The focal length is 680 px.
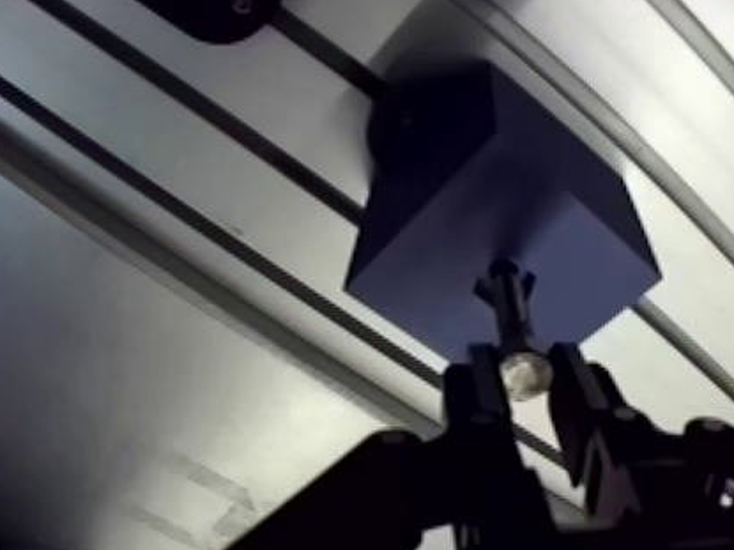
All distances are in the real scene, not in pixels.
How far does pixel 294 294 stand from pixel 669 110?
185 millimetres

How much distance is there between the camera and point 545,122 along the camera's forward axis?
0.759 feet

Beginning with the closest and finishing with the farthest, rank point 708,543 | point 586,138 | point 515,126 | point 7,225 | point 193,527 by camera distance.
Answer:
point 708,543 < point 515,126 < point 586,138 < point 7,225 < point 193,527

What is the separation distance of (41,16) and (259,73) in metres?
0.10

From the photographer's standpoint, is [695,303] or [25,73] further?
[695,303]

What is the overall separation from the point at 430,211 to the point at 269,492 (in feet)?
0.83

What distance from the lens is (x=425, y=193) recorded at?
0.21m

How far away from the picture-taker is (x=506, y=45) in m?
0.24

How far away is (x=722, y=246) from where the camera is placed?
0.909ft

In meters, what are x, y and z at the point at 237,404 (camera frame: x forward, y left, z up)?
(0.349, 0.068, -0.067)

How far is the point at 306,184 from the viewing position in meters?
0.29

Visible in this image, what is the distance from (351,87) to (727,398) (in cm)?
24.9

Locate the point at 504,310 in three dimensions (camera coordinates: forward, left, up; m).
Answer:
(0.187, -0.038, -0.010)

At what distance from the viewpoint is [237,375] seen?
33.6 centimetres

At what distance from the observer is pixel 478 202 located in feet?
0.65

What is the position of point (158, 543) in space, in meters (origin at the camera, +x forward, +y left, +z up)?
(0.447, 0.153, -0.192)

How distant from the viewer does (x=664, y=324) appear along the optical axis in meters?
0.31

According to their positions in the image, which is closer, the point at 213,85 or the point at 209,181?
the point at 213,85

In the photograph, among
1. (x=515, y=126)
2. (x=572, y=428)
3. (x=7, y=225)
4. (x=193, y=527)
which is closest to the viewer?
(x=572, y=428)

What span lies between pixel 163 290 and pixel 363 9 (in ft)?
0.51

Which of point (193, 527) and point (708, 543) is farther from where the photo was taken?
point (193, 527)

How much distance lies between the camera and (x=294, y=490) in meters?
0.39

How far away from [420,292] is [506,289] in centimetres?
3.4
